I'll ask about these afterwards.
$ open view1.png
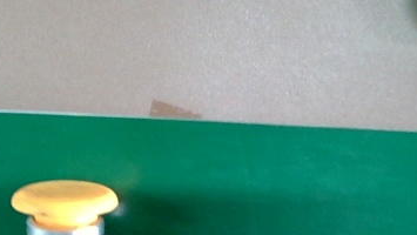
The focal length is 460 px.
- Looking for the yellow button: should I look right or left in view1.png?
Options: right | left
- left
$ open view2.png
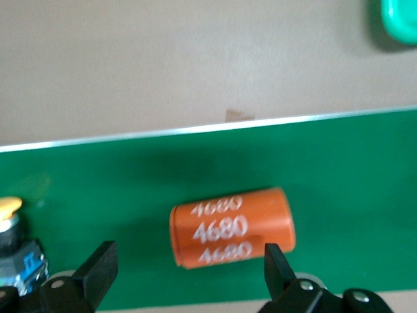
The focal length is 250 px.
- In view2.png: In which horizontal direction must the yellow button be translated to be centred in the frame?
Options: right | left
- right
